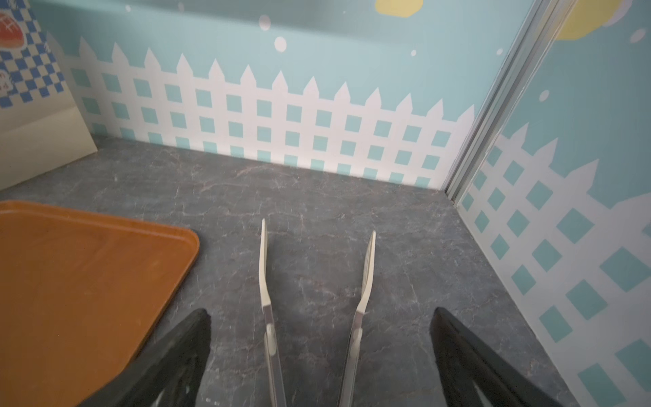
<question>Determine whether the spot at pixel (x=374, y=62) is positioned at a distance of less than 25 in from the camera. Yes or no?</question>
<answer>Yes</answer>
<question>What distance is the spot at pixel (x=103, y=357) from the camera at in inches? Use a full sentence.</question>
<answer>From where the picture was taken, the spot at pixel (x=103, y=357) is about 7.2 in away.</answer>
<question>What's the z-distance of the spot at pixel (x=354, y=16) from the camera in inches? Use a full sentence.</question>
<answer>The camera is separated from the spot at pixel (x=354, y=16) by 14.5 in.</answer>
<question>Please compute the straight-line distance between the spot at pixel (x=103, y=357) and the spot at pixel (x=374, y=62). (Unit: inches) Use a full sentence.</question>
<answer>In the real scene, the spot at pixel (x=103, y=357) and the spot at pixel (x=374, y=62) are separated by 19.2 in, point to point.</answer>
